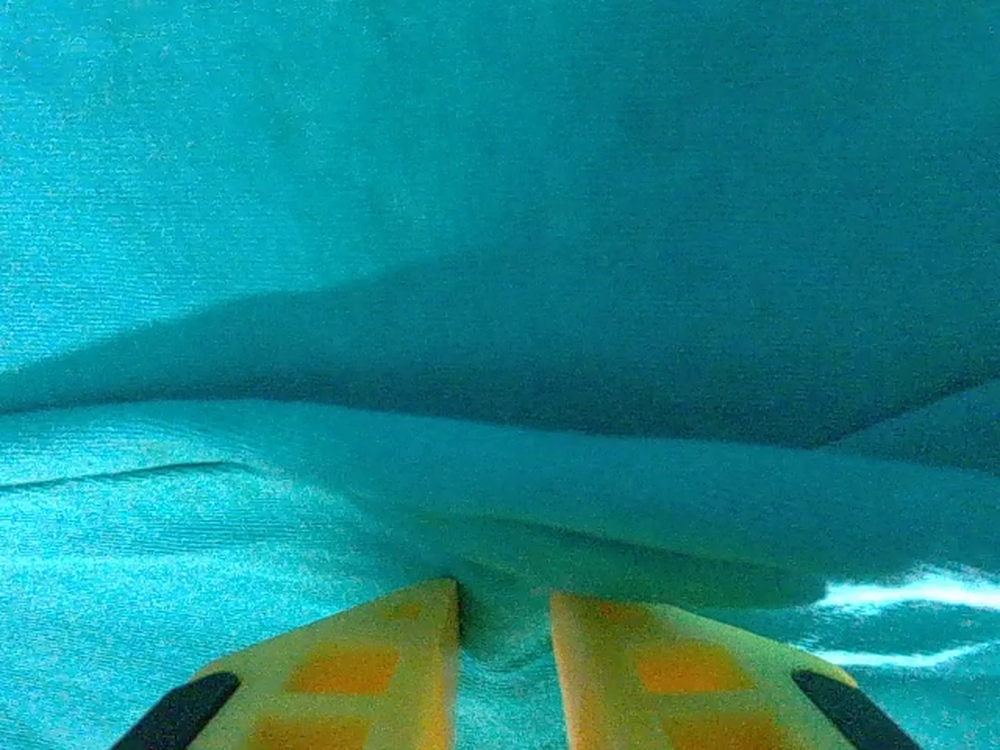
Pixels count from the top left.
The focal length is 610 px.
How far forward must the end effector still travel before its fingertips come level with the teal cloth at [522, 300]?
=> 8 mm
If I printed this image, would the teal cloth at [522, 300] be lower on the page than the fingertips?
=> no
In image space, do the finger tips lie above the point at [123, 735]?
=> yes
